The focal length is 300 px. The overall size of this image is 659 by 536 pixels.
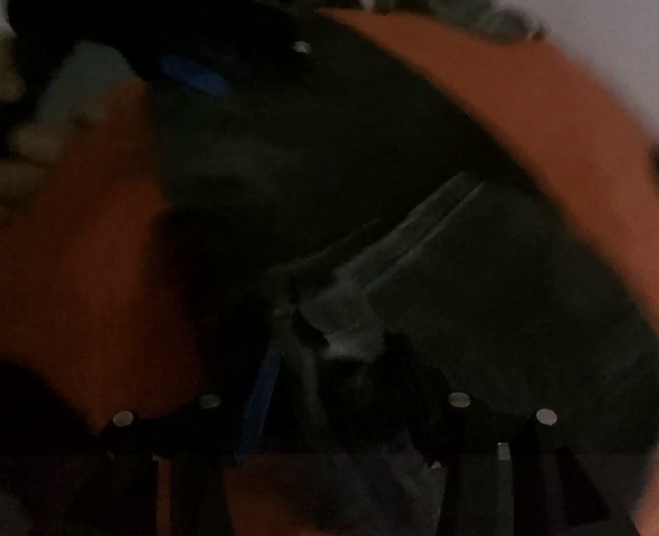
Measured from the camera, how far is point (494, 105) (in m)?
0.317

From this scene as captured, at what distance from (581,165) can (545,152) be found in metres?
0.066

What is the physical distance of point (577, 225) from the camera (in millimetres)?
241

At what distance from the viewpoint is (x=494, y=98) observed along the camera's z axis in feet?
1.062

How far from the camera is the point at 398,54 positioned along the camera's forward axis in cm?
35.4

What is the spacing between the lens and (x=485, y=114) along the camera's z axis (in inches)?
12.02

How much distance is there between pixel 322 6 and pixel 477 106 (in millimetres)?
383

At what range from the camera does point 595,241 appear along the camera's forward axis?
0.234 m

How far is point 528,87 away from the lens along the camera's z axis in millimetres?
350

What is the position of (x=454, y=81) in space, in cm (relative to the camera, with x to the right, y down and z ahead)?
(16.9, -25.2, 33.2)

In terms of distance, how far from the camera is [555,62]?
0.421 meters

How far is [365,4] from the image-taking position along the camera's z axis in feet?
1.369

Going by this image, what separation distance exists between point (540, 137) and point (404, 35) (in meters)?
0.278

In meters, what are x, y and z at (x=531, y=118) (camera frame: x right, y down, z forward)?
(0.277, -0.204, 0.312)

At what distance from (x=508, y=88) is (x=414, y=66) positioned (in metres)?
0.151

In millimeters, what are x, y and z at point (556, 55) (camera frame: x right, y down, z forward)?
(546, -510, 439)
